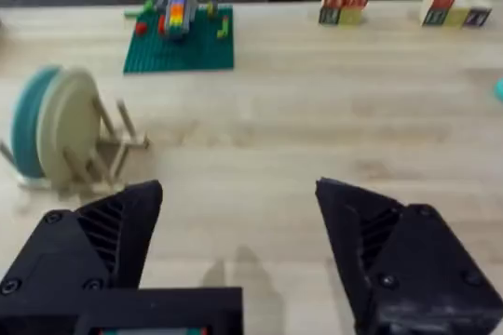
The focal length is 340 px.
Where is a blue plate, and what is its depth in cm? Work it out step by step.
Location: (24, 126)
Endpoints: (24, 175), (40, 70)
Apparent span = √((40 − 24)² + (175 − 70)²) = 106 px
Actual span ≈ 9.9 cm
Distance = focal length × actual span ÷ apparent span = 340 × 9.9 ÷ 106 = 31.8 cm
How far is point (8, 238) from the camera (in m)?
0.353
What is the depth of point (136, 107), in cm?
45.5
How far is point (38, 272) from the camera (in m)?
0.112
